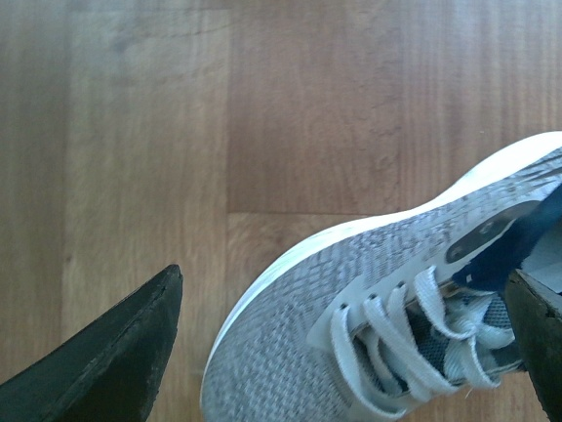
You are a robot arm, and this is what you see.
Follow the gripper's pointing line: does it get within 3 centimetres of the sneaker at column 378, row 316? no
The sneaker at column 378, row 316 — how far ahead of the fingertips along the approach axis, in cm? 3.2
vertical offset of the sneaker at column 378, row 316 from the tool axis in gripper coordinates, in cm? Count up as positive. -5.0
